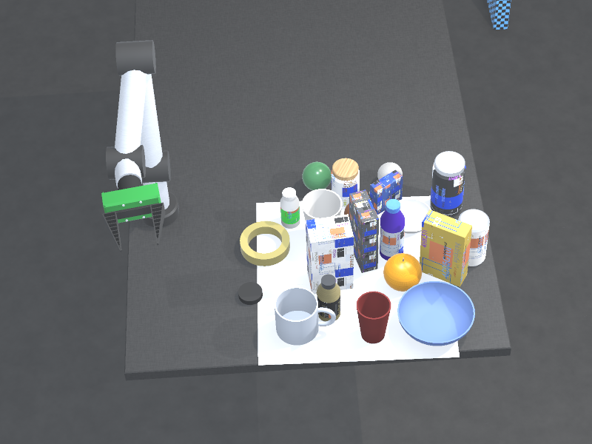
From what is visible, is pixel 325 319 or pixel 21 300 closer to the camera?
pixel 325 319

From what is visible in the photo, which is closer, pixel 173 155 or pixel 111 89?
pixel 173 155

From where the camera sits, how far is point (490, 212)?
412.0 centimetres

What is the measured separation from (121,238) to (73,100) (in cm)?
64.1

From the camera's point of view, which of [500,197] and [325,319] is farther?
[500,197]

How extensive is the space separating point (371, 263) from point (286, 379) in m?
0.930

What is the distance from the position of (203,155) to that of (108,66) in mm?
1538

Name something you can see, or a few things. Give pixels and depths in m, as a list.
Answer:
- cap [250, 293]: 2.877 m

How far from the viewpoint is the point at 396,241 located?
289.0 cm

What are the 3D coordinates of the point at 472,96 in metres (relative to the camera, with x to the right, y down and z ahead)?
(0.582, -0.414, 4.449)

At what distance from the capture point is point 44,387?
3755mm

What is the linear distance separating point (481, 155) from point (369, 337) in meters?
1.622

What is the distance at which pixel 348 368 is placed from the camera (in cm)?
376.5

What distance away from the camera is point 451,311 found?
2839mm

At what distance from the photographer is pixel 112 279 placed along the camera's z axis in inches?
157.33

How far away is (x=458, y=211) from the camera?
9.867 feet

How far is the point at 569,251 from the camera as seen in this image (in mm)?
4011

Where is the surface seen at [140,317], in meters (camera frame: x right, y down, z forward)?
(-0.329, 0.202, 2.862)
